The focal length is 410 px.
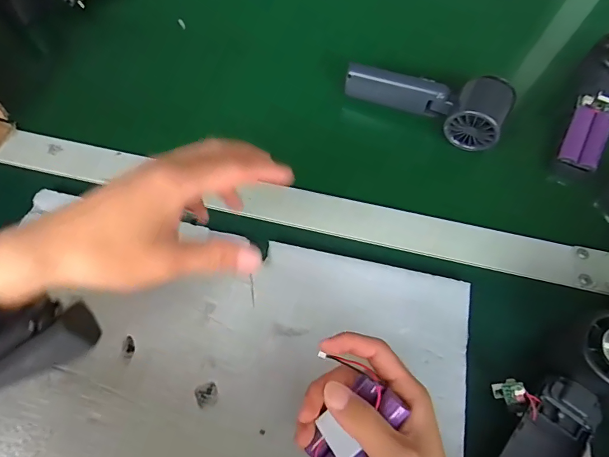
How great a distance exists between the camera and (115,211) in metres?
0.22

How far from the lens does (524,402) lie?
1.017 ft

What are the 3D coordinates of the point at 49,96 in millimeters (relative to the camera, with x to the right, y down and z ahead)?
(-329, -170, 515)

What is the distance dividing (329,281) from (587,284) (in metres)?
0.23

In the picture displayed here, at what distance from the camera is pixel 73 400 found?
0.31 m

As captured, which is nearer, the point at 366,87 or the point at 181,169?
the point at 181,169

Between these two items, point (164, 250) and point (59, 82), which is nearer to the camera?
point (164, 250)

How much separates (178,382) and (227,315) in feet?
0.21

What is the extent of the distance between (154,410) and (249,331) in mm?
93

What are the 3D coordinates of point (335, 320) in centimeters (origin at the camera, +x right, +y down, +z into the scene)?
(2.5, 7.6, 34.6)

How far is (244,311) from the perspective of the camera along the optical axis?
1.130ft

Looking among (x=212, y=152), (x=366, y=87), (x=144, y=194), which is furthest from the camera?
(x=366, y=87)

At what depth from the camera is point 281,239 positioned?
375mm

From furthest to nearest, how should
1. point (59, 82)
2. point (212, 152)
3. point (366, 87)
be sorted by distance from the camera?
point (59, 82)
point (366, 87)
point (212, 152)

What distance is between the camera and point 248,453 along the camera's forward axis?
0.991ft

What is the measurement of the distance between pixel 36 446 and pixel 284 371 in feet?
0.62

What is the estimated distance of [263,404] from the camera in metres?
0.32

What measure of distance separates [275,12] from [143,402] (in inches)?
19.52

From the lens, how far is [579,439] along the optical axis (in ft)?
0.99

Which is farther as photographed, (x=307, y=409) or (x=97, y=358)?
(x=97, y=358)

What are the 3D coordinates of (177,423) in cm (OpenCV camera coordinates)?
(-9.7, 14.8, 31.0)

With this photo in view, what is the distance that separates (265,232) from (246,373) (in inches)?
4.83

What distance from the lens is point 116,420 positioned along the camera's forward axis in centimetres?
30.5
